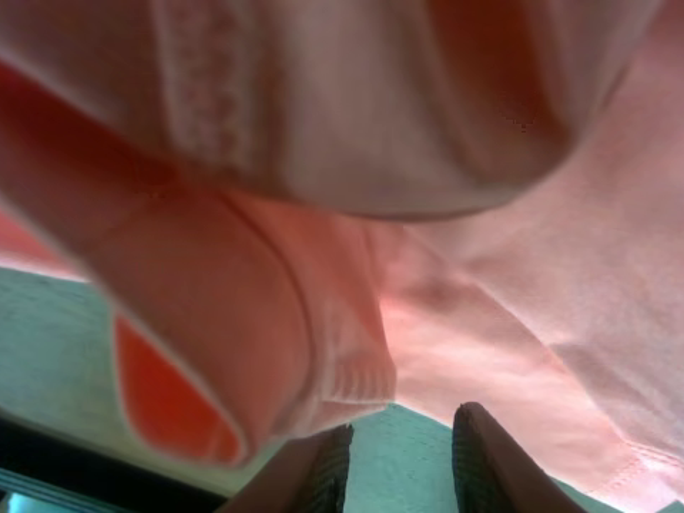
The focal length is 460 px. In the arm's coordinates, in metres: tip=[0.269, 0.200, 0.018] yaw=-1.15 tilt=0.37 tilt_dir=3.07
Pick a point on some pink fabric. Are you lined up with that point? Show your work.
Pink fabric: at (486, 299)
Where the gripper would land: (415, 339)
Gap right in the image: about 0.015 m
Gap up in the image: about 0.015 m
Image right, in the arm's axes = (cos(yaw), sin(yaw)) = (cos(-1.15), sin(-1.15)) = (0.408, -0.913)
Image up, in the arm's axes = (-sin(yaw), cos(yaw)) = (0.913, 0.408)
Move = gap right * image right + gap up * image up = 0.015 * (0.408, -0.913) + 0.015 * (0.913, 0.408) = (0.020, -0.008) m
Goal = tip + move = (0.269, 0.200) + (0.020, -0.008) = (0.289, 0.192) m
Length of the move = sqrt(0.020^2 + (-0.008)^2) = 0.022 m
Lined up (within 0.02 m)? 0.022 >= 0.02, so no
